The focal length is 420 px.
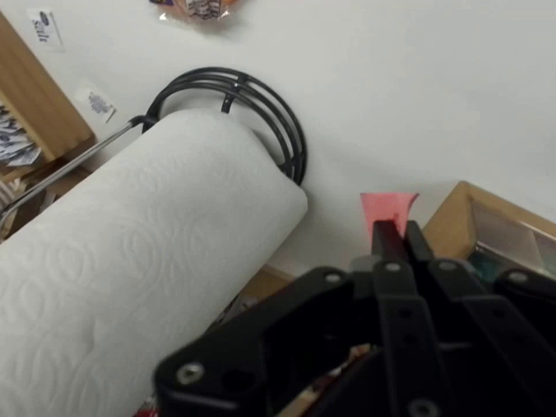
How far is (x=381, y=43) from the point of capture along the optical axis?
0.358 meters

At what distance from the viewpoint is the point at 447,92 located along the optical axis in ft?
1.191

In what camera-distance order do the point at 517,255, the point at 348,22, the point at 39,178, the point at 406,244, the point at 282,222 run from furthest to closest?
1. the point at 39,178
2. the point at 282,222
3. the point at 348,22
4. the point at 517,255
5. the point at 406,244

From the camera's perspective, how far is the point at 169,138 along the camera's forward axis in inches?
13.99

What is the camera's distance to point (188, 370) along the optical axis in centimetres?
8.8

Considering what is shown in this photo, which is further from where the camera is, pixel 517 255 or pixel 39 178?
pixel 39 178

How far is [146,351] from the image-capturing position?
0.823 ft

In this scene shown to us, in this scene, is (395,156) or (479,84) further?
(395,156)

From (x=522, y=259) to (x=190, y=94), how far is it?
1.120 feet

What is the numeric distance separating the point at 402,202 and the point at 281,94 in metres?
0.271

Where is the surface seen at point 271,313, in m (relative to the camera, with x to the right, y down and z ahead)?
(-0.001, 0.026, 0.105)

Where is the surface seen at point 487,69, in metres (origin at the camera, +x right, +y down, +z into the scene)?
(0.176, -0.117, 0.343)

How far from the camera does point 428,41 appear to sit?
346 mm

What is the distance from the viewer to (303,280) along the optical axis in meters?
0.121

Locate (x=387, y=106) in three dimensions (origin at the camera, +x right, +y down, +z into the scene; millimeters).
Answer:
(102, -95, 386)

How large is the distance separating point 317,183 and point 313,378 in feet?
1.140

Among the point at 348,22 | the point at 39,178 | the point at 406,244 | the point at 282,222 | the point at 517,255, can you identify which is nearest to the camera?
the point at 406,244

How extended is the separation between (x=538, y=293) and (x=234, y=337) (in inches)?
3.17

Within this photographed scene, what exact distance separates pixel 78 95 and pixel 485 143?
0.422 m

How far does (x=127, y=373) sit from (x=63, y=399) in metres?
0.034

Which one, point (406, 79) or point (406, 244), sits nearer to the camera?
point (406, 244)

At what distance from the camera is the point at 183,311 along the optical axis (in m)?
0.277

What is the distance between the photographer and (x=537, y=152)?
14.43 inches
